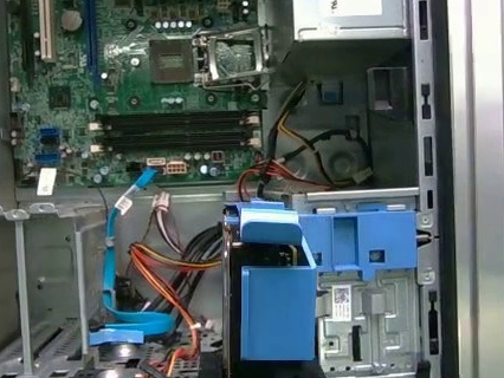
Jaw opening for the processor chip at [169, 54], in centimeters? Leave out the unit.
4.0
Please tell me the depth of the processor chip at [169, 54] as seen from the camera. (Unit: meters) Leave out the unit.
0.452
